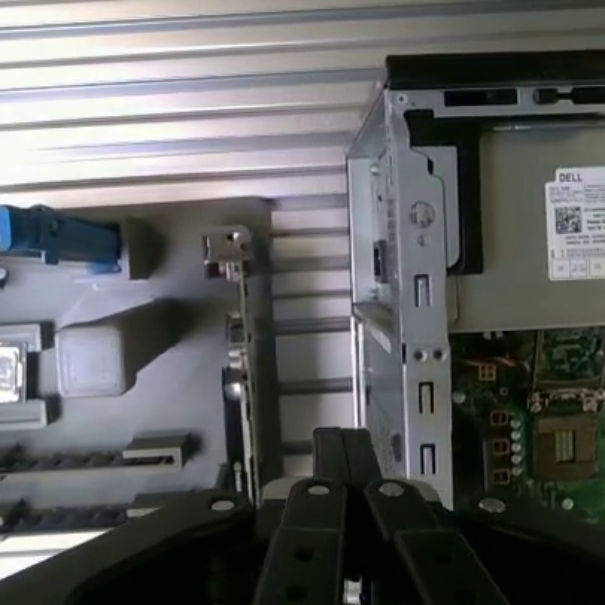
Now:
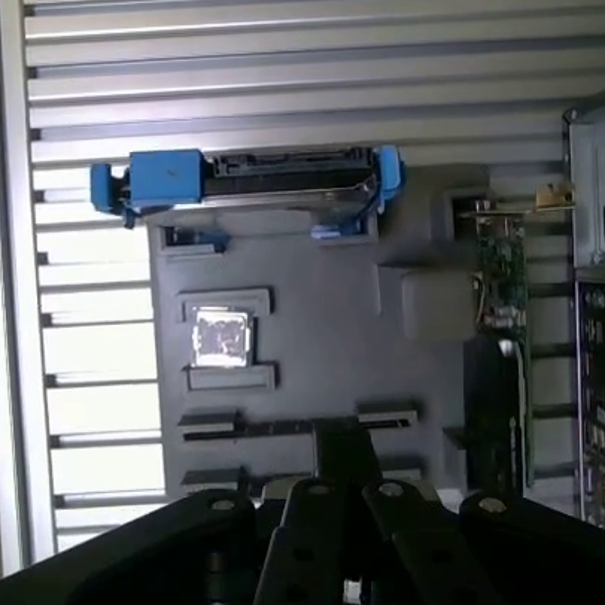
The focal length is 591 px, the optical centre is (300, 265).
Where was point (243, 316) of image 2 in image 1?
[15, 351]
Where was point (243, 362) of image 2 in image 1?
[16, 397]
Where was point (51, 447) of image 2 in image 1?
out of view
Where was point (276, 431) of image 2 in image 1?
[48, 466]
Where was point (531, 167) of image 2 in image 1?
[313, 201]
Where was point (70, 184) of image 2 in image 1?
out of view
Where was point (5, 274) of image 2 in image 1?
out of view
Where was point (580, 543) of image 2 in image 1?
on the gripper
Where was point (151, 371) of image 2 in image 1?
out of view
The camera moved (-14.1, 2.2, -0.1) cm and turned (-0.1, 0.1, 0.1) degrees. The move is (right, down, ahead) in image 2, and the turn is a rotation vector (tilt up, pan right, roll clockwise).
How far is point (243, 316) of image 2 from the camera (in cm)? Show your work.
Same point in image 1: (15, 351)
Lens distortion: small
Without the rotation = (15, 351) rotated by (0.1, -0.1, -0.1) degrees = (14, 351)
Parallax in x = 14 - 243 = -229 px
Pixels from centre = 14 - 300 = -286 px
Depth = (focal length * move right - pixels from centre * move ahead) / parallax = (591 * (-14.1) - (-286) * (-0.1)) / (-229) = (-8333.1 - 28.6) / (-229) = -8361.7 / (-229) = 36.5 cm
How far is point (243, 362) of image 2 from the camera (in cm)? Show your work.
Same point in image 1: (16, 397)
Lens distortion: small
Without the rotation = (16, 397) rotated by (0.1, -0.1, -0.1) degrees = (15, 397)
Parallax in x = 15 - 243 = -228 px
Pixels from centre = 15 - 300 = -285 px
Depth = (focal length * move right - pixels from centre * move ahead) / parallax = (591 * (-14.1) - (-285) * (-0.1)) / (-228) = (-8333.1 - 28.5) / (-228) = -8361.6 / (-228) = 36.7 cm
